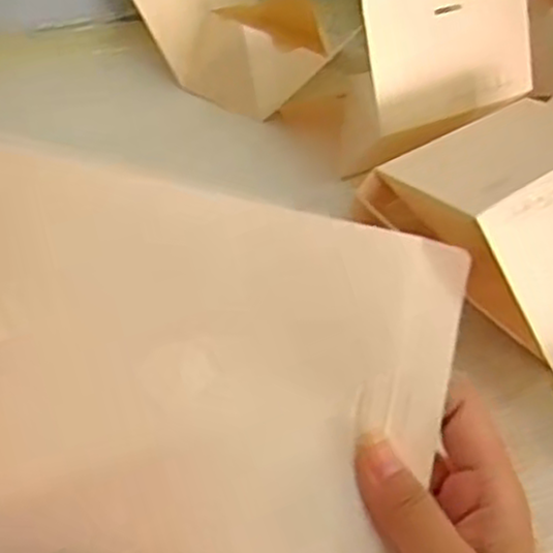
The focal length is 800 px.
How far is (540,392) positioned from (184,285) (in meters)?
0.240

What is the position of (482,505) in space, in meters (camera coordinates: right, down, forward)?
(0.070, 0.078, 0.272)

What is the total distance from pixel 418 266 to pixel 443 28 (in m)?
0.262

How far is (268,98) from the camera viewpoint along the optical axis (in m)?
0.592

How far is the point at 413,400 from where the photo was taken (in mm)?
289

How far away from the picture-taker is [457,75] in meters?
0.513

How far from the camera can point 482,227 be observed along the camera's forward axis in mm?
382

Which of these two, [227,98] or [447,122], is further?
[227,98]

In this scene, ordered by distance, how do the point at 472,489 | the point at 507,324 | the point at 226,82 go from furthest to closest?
the point at 226,82
the point at 507,324
the point at 472,489

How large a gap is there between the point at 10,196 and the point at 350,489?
0.516ft

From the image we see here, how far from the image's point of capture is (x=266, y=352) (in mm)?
285

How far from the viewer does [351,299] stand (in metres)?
0.287

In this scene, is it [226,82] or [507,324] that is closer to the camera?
[507,324]

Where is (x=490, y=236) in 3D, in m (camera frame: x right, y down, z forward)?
(0.103, -0.019, 0.382)

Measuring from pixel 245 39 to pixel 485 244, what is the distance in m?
0.282

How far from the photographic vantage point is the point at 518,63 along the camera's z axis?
0.525 metres

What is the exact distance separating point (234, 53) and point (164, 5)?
71 millimetres

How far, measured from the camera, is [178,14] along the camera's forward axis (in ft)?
2.015

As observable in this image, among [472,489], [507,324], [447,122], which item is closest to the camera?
[472,489]

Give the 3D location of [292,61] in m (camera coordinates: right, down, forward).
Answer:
(0.012, -0.160, 0.588)

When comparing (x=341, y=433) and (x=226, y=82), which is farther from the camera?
(x=226, y=82)

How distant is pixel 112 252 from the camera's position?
0.920 feet

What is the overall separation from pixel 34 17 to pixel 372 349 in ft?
1.696
